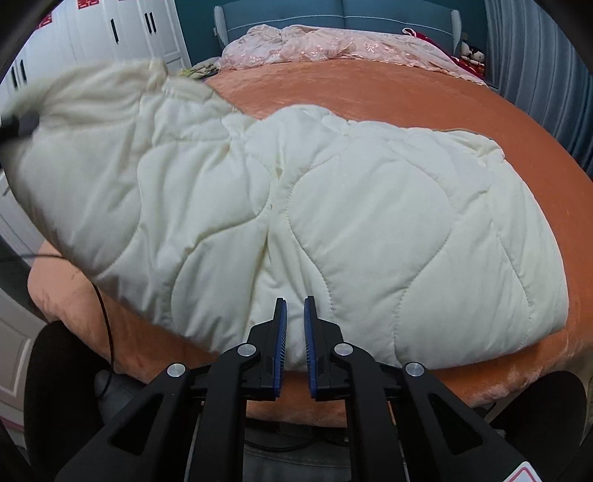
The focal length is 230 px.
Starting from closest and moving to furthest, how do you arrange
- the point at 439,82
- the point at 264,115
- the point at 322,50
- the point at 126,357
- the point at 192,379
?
the point at 192,379
the point at 126,357
the point at 264,115
the point at 439,82
the point at 322,50

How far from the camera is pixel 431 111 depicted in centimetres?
38.6

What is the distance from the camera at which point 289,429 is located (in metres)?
0.12

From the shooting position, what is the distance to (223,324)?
0.12m

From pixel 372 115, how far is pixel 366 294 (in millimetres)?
389

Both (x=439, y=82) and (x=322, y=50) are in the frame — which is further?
(x=322, y=50)

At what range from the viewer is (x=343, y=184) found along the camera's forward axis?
0.13 m

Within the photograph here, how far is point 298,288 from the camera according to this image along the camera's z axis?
11.8 centimetres

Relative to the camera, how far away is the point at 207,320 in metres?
0.11

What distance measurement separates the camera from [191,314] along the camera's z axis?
0.11 m

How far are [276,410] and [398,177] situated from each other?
0.17m

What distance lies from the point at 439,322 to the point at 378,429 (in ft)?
0.25

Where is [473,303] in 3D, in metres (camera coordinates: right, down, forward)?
(0.091, 0.028, 0.092)

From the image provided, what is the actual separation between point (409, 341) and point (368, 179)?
3.54 inches

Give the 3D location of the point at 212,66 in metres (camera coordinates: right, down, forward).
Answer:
(-0.687, -1.451, 1.327)

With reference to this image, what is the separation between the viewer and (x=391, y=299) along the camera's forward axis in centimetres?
10.6

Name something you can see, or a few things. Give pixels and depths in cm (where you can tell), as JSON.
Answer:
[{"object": "cream quilted padded garment", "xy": [370, 230], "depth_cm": 11.5}, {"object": "blue headboard", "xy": [333, 11]}, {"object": "orange bed", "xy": [370, 85], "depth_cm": 52.1}, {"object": "pink bedspread", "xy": [333, 44]}]

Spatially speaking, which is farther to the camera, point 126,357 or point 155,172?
point 126,357
